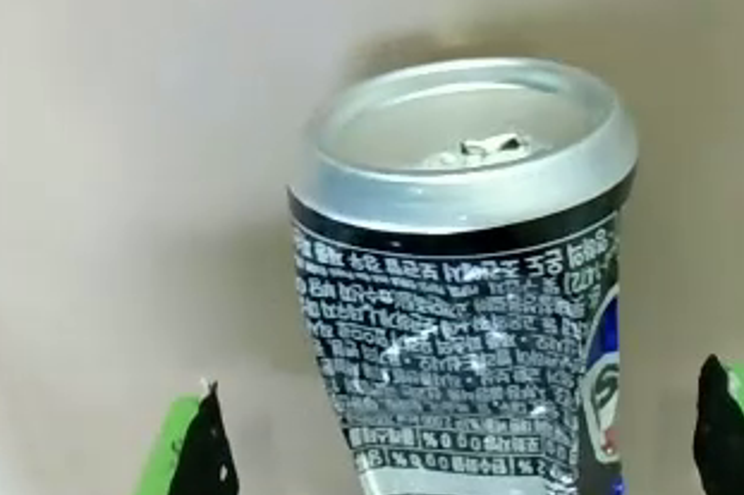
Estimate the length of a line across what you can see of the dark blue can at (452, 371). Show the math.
Physical size ≈ 4.3 cm
Edge pixels: (321, 371), (618, 371)
Apparent size = 618 - 321 = 297 px
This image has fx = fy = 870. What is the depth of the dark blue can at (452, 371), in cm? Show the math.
Depth = focal length * physical size / apparent size = 870 * 4.3 / 297 = 12.6 cm
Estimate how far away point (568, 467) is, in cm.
12.6
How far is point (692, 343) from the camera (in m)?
0.169
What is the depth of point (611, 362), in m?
0.126
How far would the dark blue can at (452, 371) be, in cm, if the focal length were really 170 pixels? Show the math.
Depth = focal length * physical size / apparent size = 170 * 4.3 / 297 = 2.5 cm
